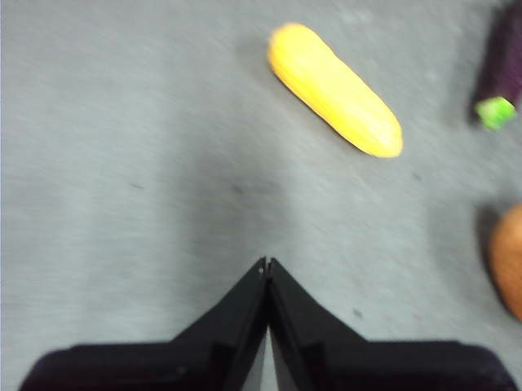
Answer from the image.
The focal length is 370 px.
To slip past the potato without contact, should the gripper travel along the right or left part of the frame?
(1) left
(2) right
(1)
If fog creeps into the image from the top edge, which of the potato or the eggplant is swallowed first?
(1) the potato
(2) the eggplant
(2)
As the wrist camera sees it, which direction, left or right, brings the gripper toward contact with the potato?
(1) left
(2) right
(2)
